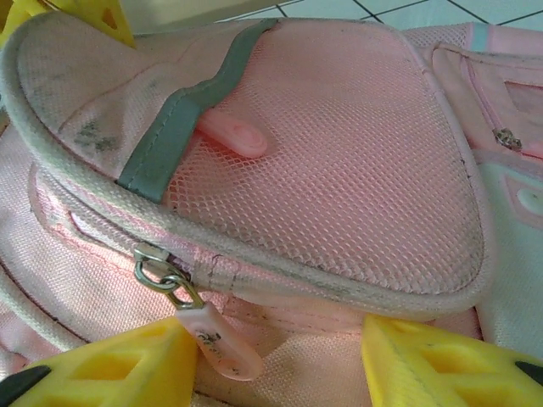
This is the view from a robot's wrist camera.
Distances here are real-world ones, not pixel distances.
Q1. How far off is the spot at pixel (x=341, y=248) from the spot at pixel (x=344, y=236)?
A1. 4 millimetres

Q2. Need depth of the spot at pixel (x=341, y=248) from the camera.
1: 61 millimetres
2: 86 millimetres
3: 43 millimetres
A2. 2: 86 millimetres

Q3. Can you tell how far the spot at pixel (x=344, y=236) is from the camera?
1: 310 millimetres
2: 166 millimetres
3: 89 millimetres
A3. 3: 89 millimetres

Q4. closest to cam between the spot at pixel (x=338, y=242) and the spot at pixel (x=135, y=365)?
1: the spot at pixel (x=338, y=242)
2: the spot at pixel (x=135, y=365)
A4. 2: the spot at pixel (x=135, y=365)

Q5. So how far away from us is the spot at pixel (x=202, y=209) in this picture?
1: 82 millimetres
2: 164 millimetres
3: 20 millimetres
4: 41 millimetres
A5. 1: 82 millimetres

